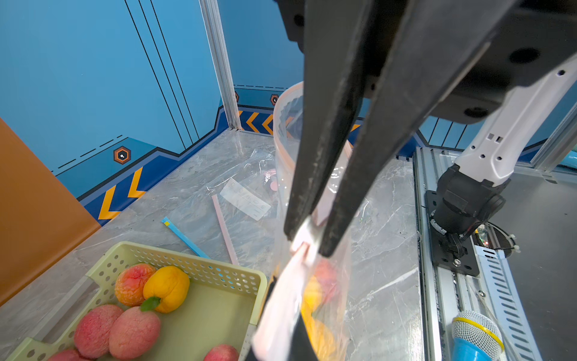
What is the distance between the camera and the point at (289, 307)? Roughly 7.5cm
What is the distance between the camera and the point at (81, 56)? Roughly 44.3cm
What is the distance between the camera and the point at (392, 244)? Roughly 42.1cm
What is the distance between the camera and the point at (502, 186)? Roughly 31.9cm
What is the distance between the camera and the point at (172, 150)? Roughly 69.6cm
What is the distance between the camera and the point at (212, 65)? Roughly 78.1cm
